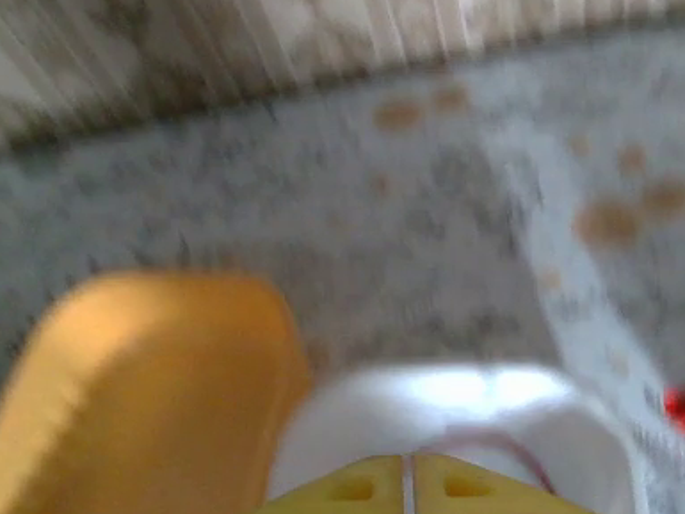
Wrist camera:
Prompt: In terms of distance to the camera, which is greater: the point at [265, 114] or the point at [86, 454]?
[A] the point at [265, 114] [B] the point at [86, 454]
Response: [A]

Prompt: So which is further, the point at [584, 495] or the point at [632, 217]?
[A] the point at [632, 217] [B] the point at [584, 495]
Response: [A]

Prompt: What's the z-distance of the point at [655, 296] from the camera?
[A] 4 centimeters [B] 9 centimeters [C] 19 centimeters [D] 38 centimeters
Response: [D]

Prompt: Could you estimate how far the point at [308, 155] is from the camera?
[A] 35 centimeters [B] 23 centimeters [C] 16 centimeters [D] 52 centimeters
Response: [D]

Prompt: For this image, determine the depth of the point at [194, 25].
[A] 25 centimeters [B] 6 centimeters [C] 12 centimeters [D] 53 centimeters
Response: [D]

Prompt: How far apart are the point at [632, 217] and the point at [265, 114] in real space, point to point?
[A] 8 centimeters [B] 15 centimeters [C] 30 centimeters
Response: [C]

